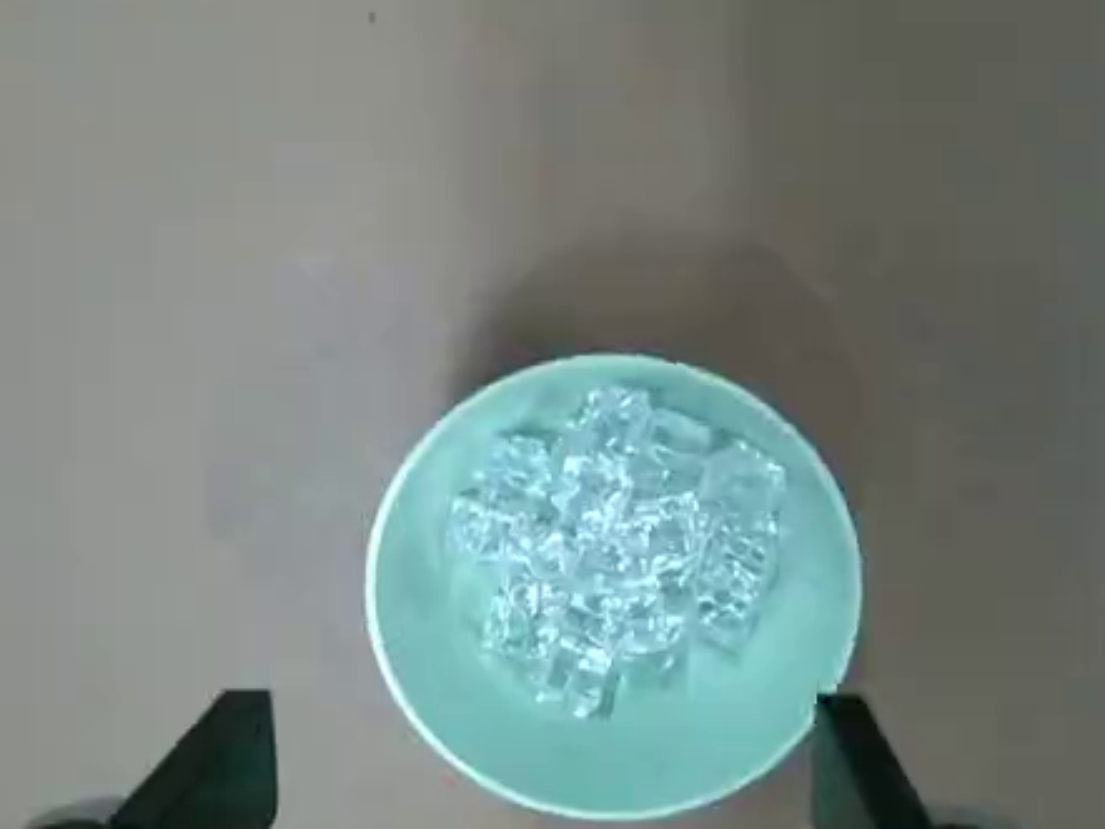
depth of the bowl
In centimetres, please. 26.8 cm
depth of the ice cubes
In centimetres, please. 29.2 cm
width of the bowl? In centimetres, please. 13.5 cm
